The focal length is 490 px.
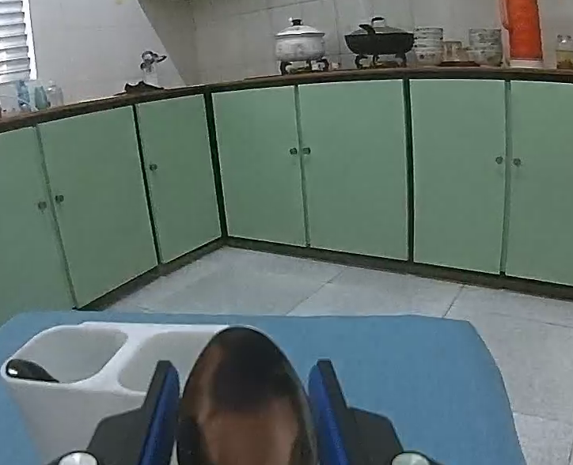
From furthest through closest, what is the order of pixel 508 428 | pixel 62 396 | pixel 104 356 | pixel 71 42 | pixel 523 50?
pixel 71 42
pixel 523 50
pixel 508 428
pixel 104 356
pixel 62 396

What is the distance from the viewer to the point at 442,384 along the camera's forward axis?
1.287 feet

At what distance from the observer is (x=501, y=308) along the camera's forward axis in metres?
1.505

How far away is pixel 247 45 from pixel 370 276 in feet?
4.824

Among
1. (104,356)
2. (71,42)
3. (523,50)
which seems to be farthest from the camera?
(71,42)

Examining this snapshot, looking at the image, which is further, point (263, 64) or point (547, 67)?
point (263, 64)

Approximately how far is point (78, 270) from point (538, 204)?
1.609 metres

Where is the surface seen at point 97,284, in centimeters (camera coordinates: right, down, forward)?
(-69.9, 18.9, 170.5)

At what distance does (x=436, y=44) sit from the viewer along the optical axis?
1601mm

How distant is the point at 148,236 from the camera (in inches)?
75.18

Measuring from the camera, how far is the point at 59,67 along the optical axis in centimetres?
200.7

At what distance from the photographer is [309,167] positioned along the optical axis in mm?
1945

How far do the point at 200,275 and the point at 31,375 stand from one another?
5.825ft

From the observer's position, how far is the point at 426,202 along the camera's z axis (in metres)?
1.710

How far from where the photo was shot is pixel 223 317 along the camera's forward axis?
54.9 cm

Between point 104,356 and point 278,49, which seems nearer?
point 104,356

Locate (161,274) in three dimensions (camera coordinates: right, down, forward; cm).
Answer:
(-53.3, 17.9, 202.1)

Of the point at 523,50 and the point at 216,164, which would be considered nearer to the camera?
the point at 523,50

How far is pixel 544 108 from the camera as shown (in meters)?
1.363

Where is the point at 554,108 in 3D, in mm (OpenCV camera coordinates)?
(854, -399, 1343)

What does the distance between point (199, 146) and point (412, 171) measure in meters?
0.949

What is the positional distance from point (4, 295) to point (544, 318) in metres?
1.764

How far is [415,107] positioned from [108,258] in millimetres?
1243
